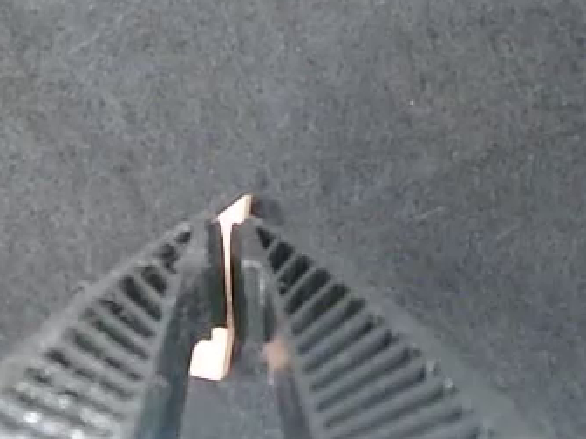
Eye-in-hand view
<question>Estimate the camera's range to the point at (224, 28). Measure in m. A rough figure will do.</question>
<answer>approx. 0.16 metres</answer>
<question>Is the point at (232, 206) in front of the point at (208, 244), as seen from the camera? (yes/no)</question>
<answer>no</answer>
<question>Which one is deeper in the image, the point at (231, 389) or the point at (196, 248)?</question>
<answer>the point at (231, 389)</answer>
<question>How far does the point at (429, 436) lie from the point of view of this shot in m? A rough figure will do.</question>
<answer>approx. 0.09 metres</answer>
